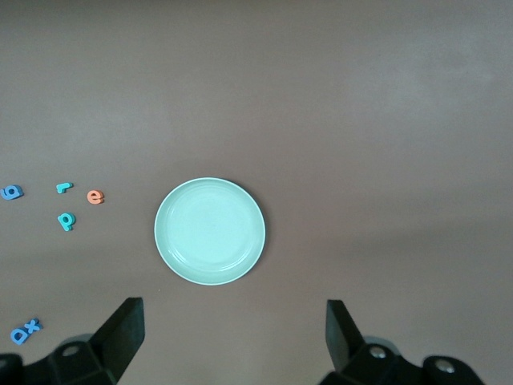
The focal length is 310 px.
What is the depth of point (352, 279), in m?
0.589
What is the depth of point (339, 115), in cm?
54.4
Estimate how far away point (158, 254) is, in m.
0.590
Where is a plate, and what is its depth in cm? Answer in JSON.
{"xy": [209, 220], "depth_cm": 57.2}
